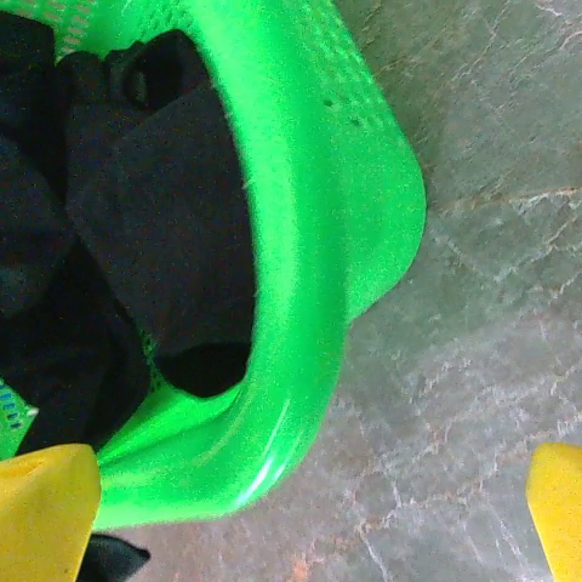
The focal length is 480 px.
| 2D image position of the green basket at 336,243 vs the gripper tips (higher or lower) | higher |
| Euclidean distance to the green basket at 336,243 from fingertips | 49 mm |
